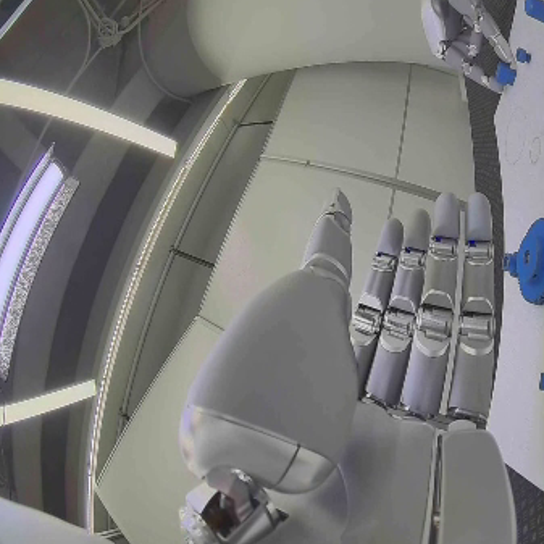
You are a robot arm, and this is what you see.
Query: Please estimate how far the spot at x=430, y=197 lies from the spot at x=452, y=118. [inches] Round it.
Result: 18 inches
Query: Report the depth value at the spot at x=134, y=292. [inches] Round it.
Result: 61 inches
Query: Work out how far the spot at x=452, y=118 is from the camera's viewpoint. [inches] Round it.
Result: 31 inches
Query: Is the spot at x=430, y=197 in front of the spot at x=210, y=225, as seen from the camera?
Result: yes
